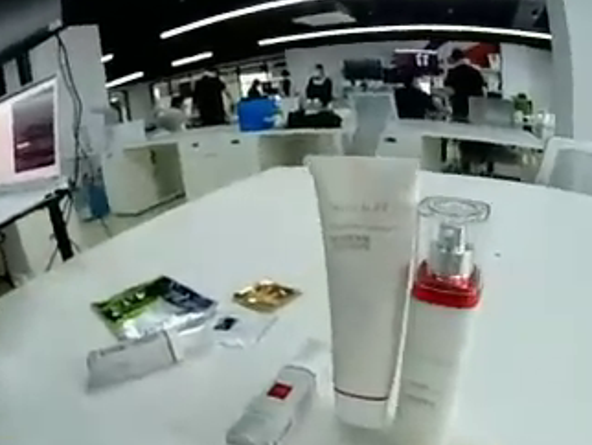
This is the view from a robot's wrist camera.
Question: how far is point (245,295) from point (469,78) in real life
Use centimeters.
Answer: roughly 424.2 centimeters

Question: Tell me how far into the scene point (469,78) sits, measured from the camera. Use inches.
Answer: Approximately 149.3 inches.

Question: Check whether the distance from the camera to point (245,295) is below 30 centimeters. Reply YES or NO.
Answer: NO.

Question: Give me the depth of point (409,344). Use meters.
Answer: 0.207 meters or so.

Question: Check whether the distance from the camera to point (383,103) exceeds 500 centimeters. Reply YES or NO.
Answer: NO.

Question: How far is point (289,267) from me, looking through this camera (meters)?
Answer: I'd say 0.533 meters.

